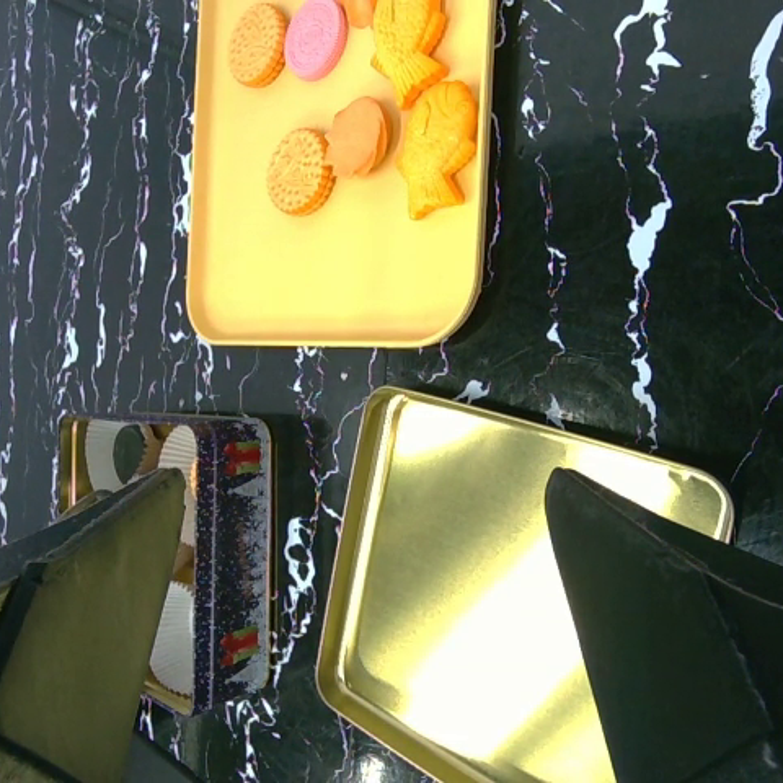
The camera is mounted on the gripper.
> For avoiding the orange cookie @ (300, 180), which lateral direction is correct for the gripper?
Right
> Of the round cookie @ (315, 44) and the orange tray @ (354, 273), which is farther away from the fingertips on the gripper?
The round cookie
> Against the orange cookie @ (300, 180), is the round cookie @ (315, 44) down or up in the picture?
Up
